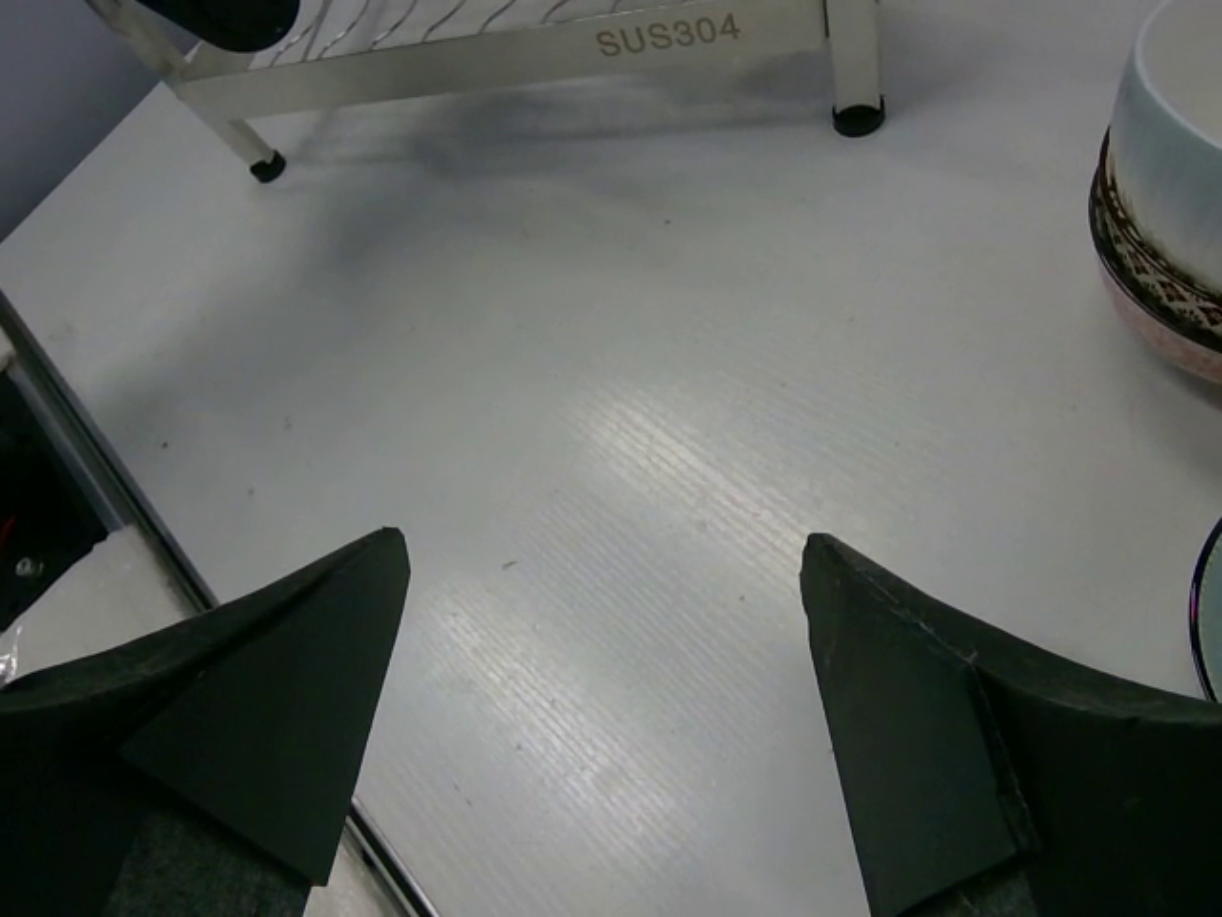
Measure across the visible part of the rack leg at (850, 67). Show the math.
Actual size ≈ 1.9 cm
Opposite edges: (833, 69), (878, 65)
Size in the image = √((878 - 833)² + (69 - 65)²) = 45 px
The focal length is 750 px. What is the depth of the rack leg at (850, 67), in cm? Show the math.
Depth = focal length · actual size / size in the image = 750 · 1.9 / 45 = 31.7 cm
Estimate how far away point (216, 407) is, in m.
0.422
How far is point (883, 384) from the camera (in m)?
0.295
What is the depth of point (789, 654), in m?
0.266
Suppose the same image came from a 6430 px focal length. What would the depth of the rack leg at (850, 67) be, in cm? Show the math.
Depth = focal length · actual size / size in the image = 6430 · 1.9 / 45 = 271.5 cm
